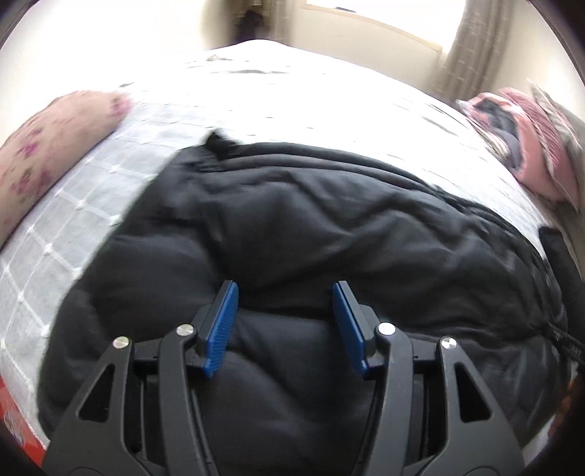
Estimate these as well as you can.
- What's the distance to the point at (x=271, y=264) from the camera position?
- Approximately 5.1 in.
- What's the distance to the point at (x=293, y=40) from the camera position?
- Approximately 64.5 in.
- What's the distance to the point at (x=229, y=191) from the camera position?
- Approximately 5.9 in.
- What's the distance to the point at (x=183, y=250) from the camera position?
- Approximately 4.9 in.
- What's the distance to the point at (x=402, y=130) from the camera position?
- Approximately 18.2 in.
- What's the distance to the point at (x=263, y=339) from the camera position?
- Approximately 4.3 in.
